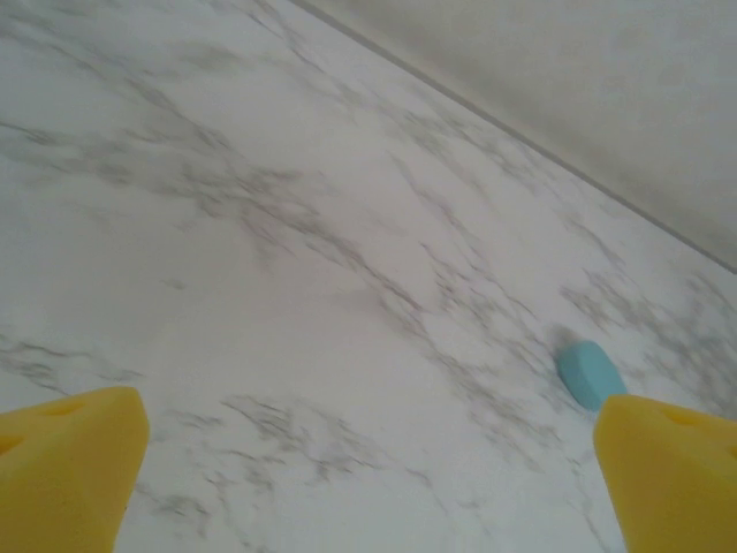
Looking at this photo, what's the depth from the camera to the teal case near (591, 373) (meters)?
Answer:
0.347 m
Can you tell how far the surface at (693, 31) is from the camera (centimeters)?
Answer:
39.1 cm
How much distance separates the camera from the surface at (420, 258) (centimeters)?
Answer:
33.8 cm
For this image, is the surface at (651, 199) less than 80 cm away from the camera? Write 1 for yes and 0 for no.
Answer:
1
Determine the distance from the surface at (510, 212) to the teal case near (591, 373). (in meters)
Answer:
0.158 m
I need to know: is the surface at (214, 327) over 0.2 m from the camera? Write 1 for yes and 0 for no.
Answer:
1
